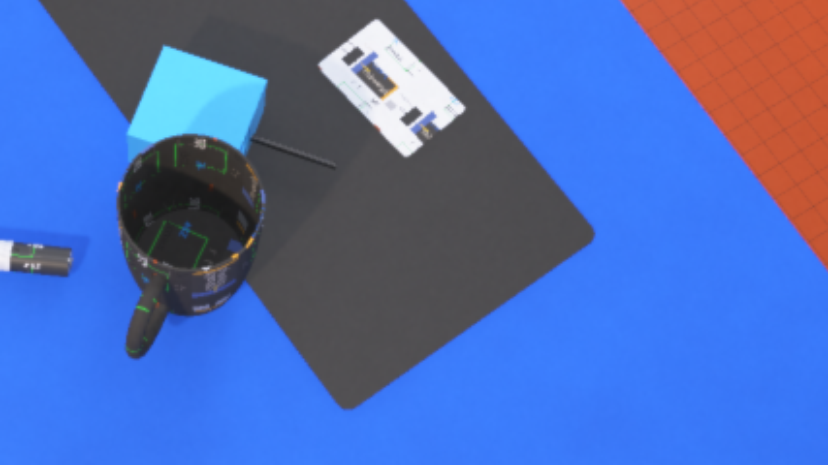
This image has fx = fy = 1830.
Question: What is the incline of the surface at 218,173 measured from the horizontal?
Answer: 87 deg.

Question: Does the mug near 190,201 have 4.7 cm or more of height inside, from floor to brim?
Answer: Yep.

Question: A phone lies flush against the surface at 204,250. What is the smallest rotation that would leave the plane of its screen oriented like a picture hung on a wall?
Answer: 90 deg.

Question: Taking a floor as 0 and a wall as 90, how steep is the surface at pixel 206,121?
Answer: 0 deg.

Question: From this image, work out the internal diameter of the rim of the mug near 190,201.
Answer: 8.1 cm.

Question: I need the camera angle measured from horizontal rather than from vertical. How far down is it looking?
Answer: 68 deg.

